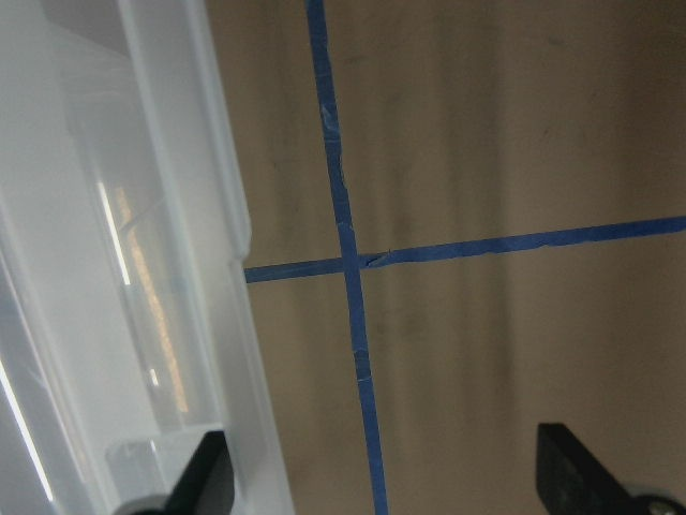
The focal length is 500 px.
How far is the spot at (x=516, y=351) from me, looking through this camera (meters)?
The spot at (x=516, y=351) sits about 0.333 m away.
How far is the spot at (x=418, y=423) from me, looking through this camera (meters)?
The spot at (x=418, y=423) sits about 0.351 m away.
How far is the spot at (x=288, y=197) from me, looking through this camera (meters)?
The spot at (x=288, y=197) sits about 0.304 m away.
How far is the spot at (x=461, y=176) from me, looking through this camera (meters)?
The spot at (x=461, y=176) sits about 0.299 m away.
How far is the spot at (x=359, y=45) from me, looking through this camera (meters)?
The spot at (x=359, y=45) sits about 0.277 m away.
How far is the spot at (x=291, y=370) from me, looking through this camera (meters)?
The spot at (x=291, y=370) sits about 0.340 m away.
